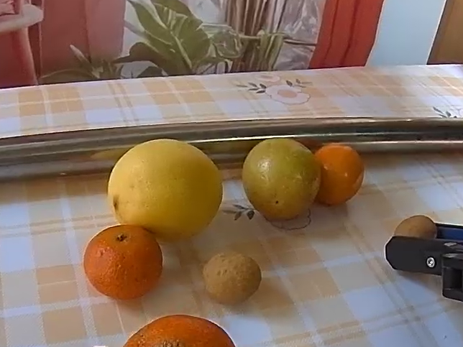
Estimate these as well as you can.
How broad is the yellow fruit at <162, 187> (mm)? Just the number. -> 59
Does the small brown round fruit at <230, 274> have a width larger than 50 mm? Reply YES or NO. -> NO
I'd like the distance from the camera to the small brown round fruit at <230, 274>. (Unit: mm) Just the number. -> 253
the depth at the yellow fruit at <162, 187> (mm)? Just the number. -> 265
